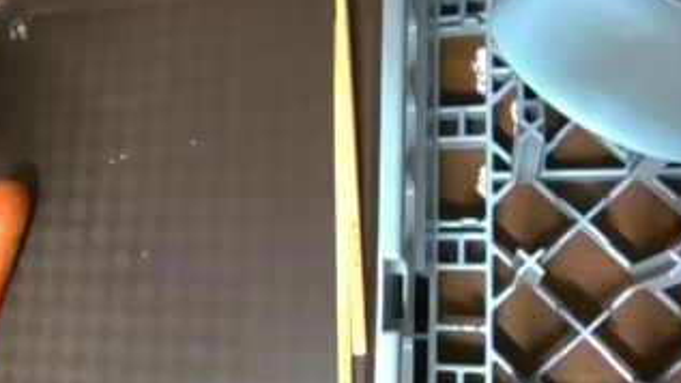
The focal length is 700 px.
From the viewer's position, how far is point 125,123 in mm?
439

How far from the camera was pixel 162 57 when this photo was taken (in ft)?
1.450

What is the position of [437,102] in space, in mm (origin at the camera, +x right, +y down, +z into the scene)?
(50, -47, 385)

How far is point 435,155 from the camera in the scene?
374 millimetres

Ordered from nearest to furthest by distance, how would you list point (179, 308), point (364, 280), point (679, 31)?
point (679, 31) → point (364, 280) → point (179, 308)

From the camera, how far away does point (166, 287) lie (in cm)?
41.0

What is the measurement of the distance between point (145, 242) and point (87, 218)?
0.150 ft

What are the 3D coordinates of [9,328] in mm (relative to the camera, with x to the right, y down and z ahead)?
(-217, 89, 429)

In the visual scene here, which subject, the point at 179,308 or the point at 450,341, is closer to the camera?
the point at 450,341

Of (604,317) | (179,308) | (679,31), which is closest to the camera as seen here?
(679,31)

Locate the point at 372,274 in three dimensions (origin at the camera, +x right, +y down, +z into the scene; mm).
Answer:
(16, 45, 381)

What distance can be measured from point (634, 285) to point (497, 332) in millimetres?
67

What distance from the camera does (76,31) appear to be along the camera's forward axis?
18.17 inches

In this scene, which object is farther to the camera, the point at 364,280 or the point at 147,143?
the point at 147,143

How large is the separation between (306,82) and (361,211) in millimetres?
86

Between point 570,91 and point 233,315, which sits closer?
point 570,91

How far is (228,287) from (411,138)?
0.494 feet

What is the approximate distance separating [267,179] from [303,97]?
52 mm

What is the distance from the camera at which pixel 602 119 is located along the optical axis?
0.906 ft

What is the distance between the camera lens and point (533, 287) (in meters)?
0.356

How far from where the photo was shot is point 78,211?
0.434 m

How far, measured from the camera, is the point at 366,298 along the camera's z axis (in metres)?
0.380

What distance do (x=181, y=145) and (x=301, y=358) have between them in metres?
0.150
